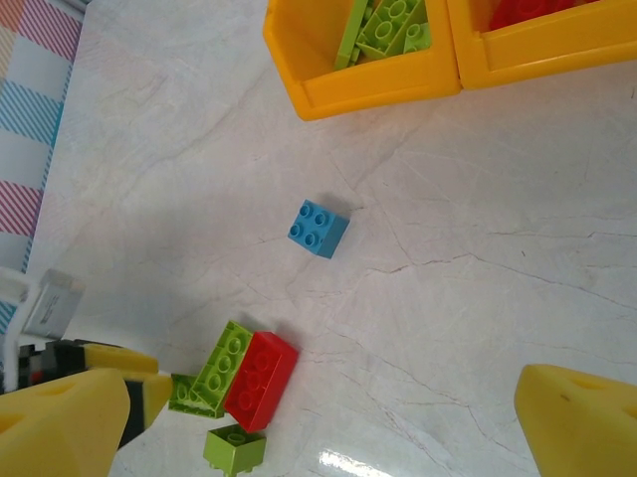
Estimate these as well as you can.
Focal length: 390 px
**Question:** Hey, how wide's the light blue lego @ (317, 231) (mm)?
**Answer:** About 36 mm.

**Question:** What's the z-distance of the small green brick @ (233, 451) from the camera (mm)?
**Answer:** About 268 mm.

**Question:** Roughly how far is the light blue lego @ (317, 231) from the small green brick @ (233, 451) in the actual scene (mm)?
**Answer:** About 164 mm.

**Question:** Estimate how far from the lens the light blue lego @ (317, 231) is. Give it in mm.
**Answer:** About 279 mm.

